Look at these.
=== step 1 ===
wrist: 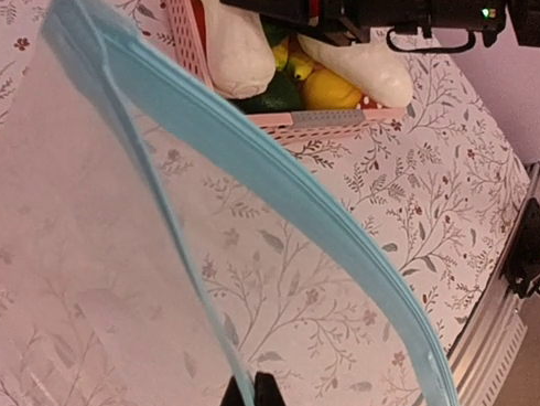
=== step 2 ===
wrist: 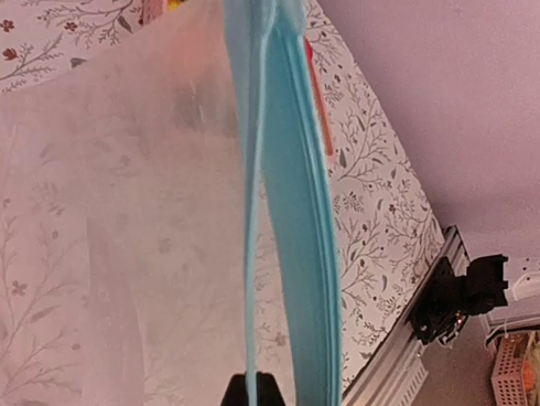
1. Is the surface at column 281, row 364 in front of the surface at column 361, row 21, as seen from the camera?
Yes.
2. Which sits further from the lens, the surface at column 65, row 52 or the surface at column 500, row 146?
surface at column 500, row 146
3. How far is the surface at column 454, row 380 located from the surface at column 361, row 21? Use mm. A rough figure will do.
758
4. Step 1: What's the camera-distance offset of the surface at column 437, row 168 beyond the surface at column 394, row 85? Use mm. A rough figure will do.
153
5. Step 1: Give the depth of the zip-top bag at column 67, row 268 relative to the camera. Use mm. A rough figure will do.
271
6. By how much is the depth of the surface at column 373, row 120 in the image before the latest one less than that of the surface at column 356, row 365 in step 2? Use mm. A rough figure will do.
125
